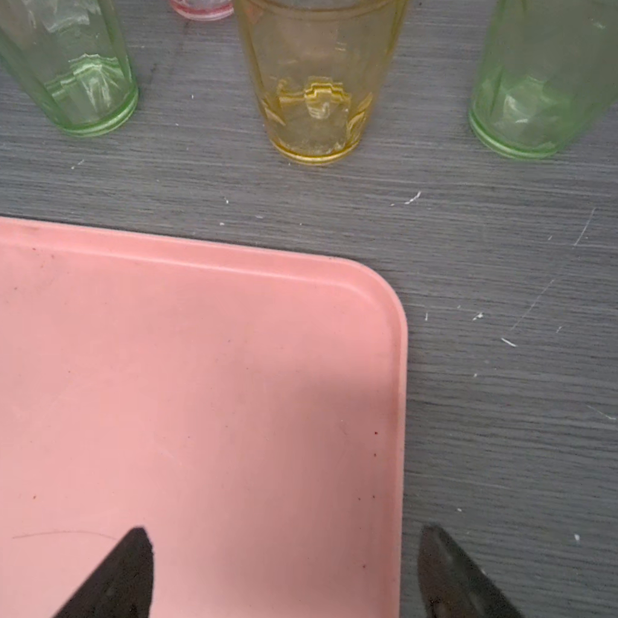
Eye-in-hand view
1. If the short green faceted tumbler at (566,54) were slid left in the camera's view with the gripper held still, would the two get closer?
Yes.
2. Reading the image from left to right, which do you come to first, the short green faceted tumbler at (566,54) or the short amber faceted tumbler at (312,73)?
The short amber faceted tumbler.
